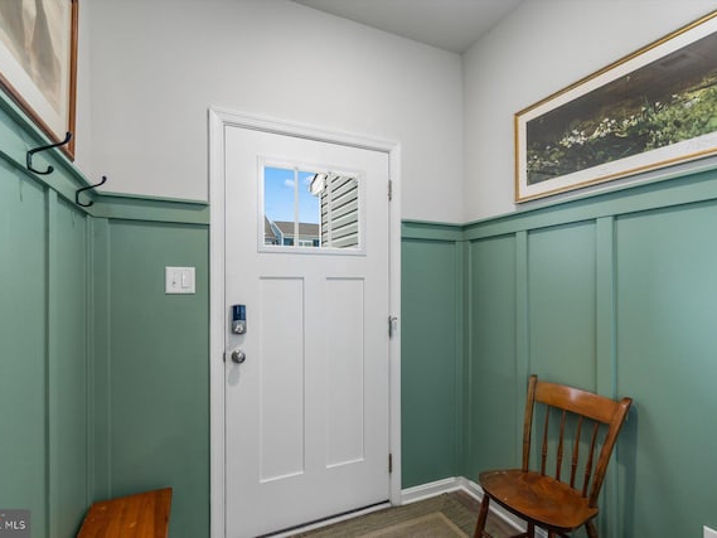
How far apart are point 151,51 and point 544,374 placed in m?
2.35

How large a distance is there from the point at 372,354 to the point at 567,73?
167cm

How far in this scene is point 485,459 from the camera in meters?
2.10

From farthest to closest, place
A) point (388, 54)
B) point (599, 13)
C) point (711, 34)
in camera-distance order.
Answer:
point (388, 54), point (599, 13), point (711, 34)

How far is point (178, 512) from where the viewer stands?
1.59 metres

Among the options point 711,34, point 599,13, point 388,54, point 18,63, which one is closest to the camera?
point 18,63

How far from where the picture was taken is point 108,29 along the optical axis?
1.50 m

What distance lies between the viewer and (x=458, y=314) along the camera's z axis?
7.42 ft

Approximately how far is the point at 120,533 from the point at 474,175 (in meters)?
2.36

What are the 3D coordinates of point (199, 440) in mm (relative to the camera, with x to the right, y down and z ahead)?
(-725, 780, 1630)

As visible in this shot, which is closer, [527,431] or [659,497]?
[659,497]

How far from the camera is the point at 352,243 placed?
78.4 inches

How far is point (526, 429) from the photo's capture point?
5.70 feet

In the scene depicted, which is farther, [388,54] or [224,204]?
[388,54]

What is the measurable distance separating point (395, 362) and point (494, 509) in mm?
926

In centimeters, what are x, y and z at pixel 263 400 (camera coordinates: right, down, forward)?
(-46, 64, 176)

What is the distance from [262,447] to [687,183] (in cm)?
202

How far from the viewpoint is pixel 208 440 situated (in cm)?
165

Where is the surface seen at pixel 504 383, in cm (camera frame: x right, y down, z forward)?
(79, 62, 199)

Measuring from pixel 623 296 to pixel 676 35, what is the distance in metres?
0.95

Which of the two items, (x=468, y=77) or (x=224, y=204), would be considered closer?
(x=224, y=204)

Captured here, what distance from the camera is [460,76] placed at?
2330 mm

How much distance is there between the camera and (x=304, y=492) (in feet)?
6.04
